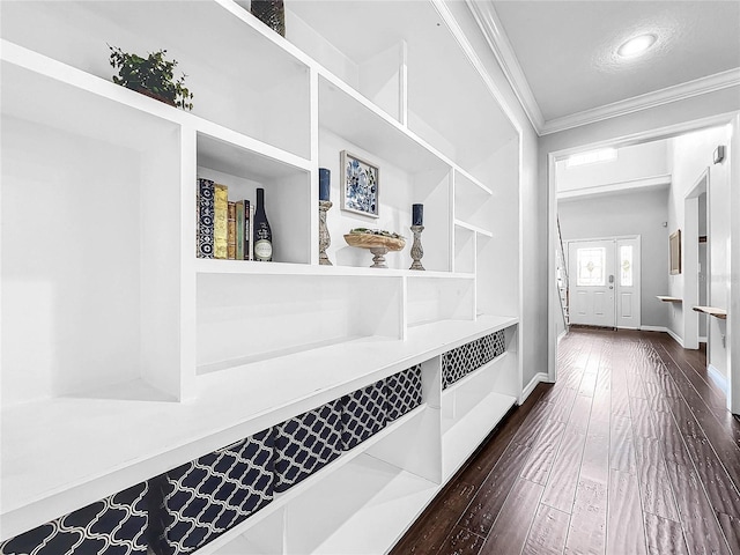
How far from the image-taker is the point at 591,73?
8.64 ft

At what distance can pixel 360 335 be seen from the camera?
69.6 inches

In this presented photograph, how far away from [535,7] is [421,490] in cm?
266

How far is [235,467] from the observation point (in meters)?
0.84

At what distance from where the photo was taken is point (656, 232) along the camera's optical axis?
268 inches

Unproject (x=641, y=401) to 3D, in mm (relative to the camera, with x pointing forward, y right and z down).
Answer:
(2826, 2233, 1024)

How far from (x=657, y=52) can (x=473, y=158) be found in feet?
4.48

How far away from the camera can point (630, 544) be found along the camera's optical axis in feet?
4.38

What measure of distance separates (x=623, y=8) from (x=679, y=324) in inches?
224

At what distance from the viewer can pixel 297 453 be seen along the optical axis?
99 centimetres

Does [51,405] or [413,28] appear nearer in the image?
[51,405]

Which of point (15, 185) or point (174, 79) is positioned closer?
point (15, 185)

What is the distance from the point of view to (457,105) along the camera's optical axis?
229 cm

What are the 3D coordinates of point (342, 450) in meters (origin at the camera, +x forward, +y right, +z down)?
(1.16, -0.09, 0.58)

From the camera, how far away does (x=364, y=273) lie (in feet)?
4.65

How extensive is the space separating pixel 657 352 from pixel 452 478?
468cm

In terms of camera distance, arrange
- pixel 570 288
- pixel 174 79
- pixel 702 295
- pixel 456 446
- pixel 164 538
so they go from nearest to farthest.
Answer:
1. pixel 164 538
2. pixel 174 79
3. pixel 456 446
4. pixel 702 295
5. pixel 570 288

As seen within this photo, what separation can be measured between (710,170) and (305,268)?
490cm

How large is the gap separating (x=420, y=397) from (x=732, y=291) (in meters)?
2.82

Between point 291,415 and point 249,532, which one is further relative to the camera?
point 249,532

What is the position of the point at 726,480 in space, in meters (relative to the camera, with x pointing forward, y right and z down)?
(1.74, 1.81, 1.03)

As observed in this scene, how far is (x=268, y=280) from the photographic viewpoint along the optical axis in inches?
53.9

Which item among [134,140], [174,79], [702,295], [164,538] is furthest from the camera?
[702,295]
